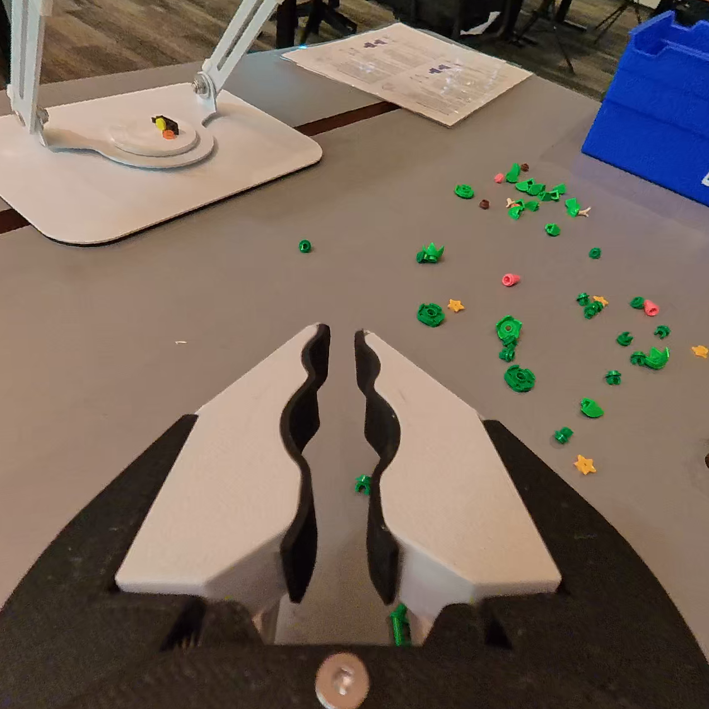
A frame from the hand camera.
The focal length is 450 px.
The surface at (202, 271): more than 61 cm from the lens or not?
no
